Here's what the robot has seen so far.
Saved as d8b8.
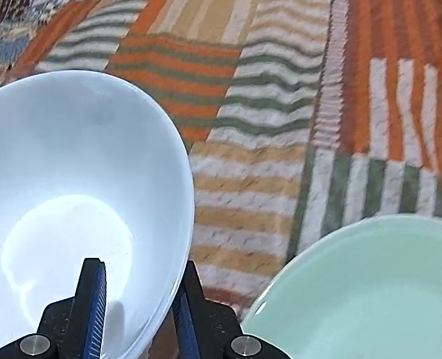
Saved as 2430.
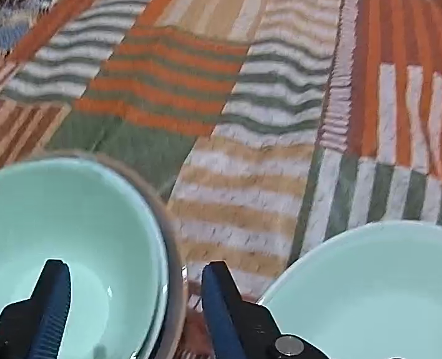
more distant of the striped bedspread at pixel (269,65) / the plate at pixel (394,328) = The striped bedspread
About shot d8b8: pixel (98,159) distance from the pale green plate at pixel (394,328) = 17.4 cm
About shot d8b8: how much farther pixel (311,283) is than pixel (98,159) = 3.5 cm
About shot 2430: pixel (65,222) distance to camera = 19.3 cm
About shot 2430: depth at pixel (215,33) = 33.9 cm
